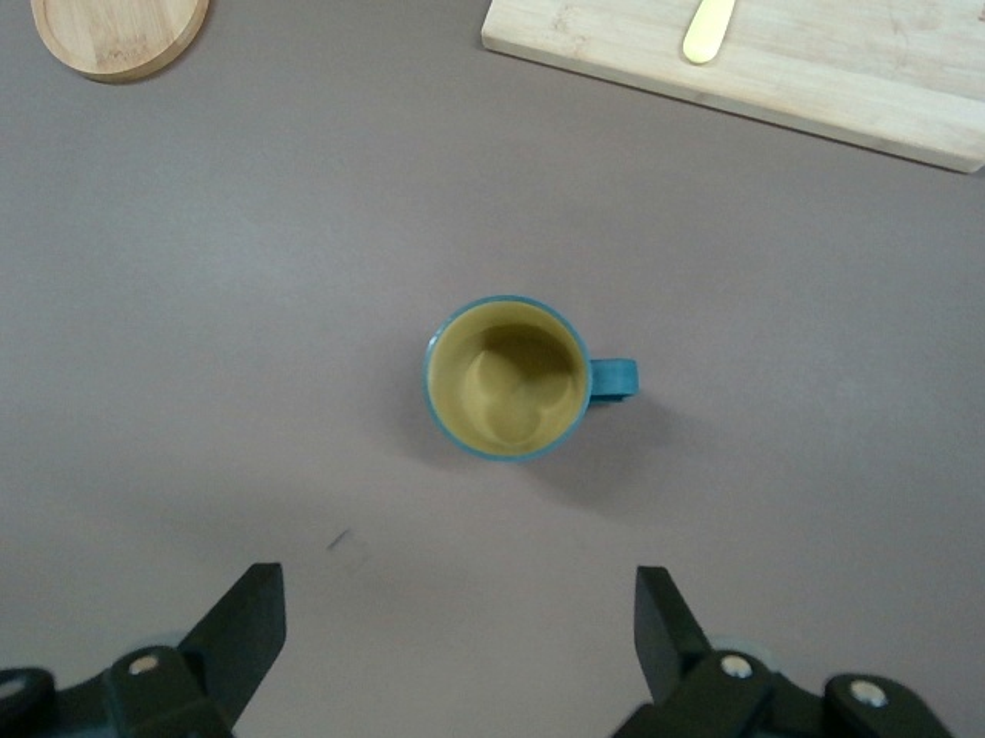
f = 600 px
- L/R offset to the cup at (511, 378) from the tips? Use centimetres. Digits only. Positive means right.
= 1.8
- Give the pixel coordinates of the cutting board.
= (801, 69)
